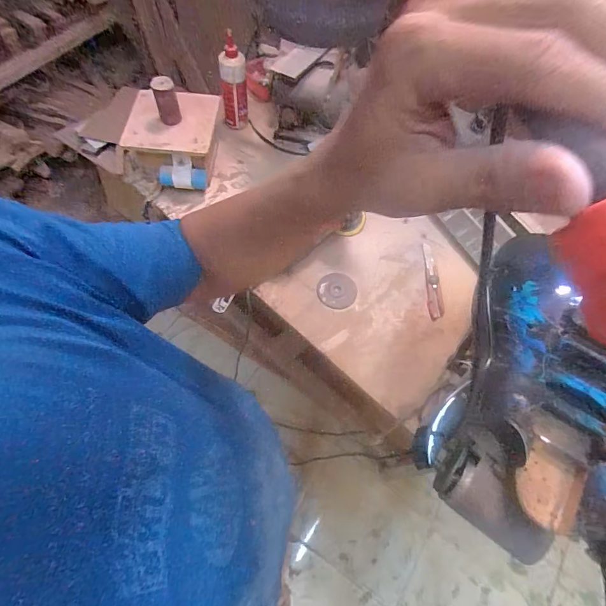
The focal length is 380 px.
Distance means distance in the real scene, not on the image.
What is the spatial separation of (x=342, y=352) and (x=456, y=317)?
26.3 cm

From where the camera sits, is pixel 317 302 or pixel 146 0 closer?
pixel 317 302

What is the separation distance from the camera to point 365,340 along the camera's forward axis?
0.799m

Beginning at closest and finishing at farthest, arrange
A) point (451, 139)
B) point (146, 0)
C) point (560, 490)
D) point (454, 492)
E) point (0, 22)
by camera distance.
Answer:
point (451, 139), point (560, 490), point (454, 492), point (0, 22), point (146, 0)

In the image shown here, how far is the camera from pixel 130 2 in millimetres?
1508

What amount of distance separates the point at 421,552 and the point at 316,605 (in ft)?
1.202

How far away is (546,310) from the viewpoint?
0.490m

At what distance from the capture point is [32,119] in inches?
62.04

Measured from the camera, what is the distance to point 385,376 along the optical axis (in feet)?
2.515

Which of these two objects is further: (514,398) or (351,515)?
(351,515)

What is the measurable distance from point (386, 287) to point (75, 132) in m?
1.410

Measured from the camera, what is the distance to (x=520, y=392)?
43.3 centimetres

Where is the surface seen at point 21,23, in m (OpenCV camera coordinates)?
(-1.060, -1.053, 1.441)

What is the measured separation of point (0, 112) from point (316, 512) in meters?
1.924

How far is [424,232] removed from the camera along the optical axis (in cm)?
94.2

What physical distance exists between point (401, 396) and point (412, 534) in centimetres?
80.0

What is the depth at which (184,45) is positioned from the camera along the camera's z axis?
1633 millimetres

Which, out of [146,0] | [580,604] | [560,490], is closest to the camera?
[560,490]

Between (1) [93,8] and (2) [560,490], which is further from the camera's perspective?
(1) [93,8]

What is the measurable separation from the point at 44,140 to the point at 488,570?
86.64 inches

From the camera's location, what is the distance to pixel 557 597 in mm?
1168

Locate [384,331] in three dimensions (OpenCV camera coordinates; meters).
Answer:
(0.173, 0.061, 0.807)

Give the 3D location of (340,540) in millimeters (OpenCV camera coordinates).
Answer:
(128, 802, 1291)
